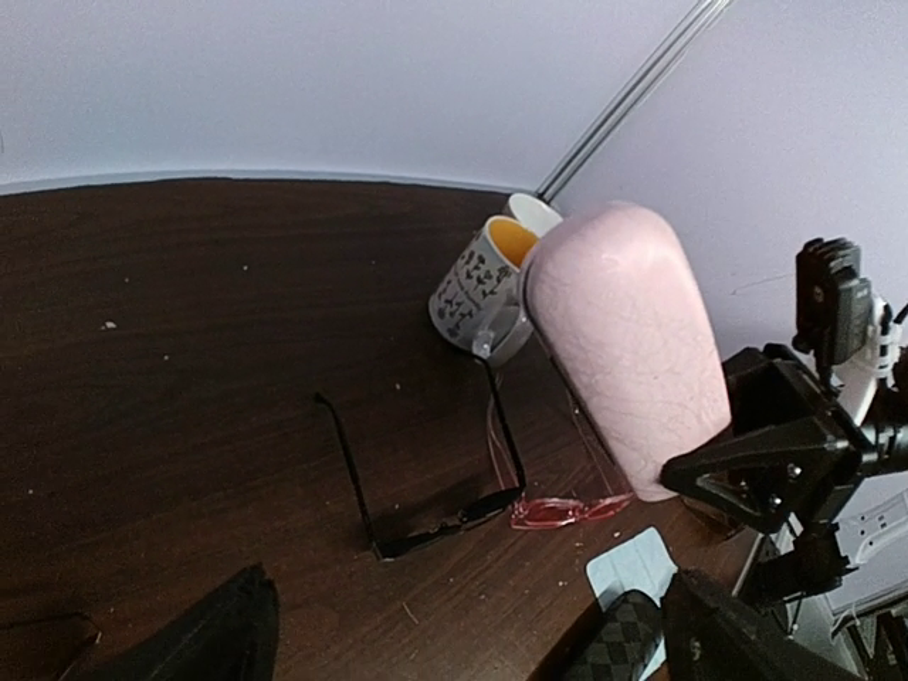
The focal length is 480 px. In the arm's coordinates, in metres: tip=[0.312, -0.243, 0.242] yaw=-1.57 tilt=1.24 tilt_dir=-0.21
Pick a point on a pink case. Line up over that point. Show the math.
Pink case: at (613, 301)
Going straight down, the gripper lands at: (279, 661)
Offset right in the picture ≈ 0.038 m
Offset up in the picture ≈ 0.092 m
Picture right, in the arm's axes = (cos(yaw), sin(yaw)) = (cos(-1.57), sin(-1.57)) = (0.001, -1.000)
Picture up, in the arm's axes = (-sin(yaw), cos(yaw)) = (1.000, 0.001)
Move = offset right × picture right + offset up × picture up = 0.038 × (0.001, -1.000) + 0.092 × (1.000, 0.001) = (0.092, -0.038) m
Goal = tip + move = (0.312, -0.243) + (0.092, -0.038) = (0.404, -0.281) m
Distance to move = √(0.092² + (-0.038)²) = 0.100 m
Lined up already (within 0.02 m)? 0.100 ≥ 0.02, so no
